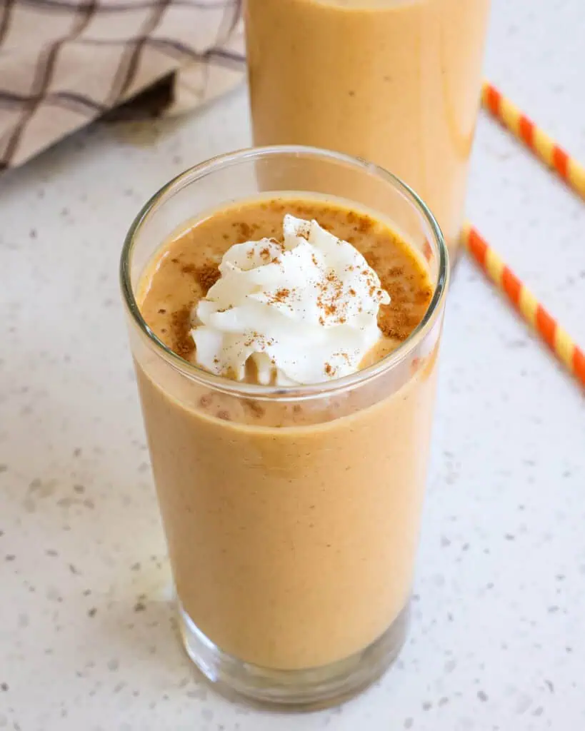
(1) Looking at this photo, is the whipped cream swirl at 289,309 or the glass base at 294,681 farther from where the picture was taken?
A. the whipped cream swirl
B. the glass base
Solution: B.
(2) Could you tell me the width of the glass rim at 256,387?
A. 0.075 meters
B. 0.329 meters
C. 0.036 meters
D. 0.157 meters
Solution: A.
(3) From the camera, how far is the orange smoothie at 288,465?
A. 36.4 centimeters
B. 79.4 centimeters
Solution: A.
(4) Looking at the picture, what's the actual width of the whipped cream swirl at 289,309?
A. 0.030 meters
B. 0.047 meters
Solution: B.
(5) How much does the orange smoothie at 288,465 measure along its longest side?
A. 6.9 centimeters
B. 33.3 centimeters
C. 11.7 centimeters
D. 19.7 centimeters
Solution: C.
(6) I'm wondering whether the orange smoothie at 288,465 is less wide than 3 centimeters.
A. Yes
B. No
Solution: B.
